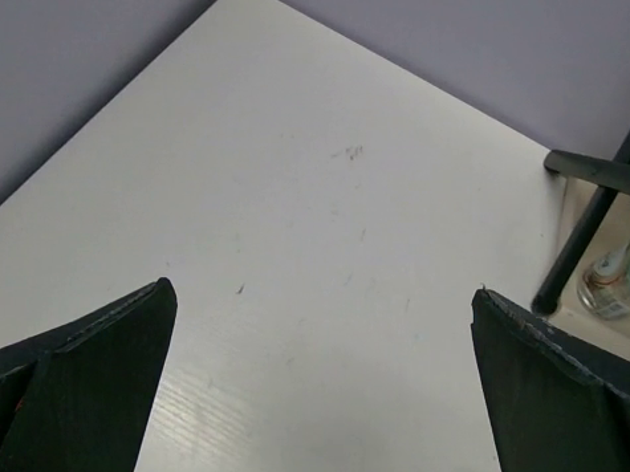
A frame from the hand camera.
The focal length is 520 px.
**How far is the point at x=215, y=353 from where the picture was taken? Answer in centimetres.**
45.3 cm

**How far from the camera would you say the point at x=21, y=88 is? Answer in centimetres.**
44.0 cm

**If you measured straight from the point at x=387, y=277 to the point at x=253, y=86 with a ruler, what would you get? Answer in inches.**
10.8 in

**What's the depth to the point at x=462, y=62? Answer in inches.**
25.7 in

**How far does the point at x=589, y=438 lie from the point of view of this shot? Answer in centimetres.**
7.6 cm

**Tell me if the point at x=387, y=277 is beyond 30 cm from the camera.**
Yep

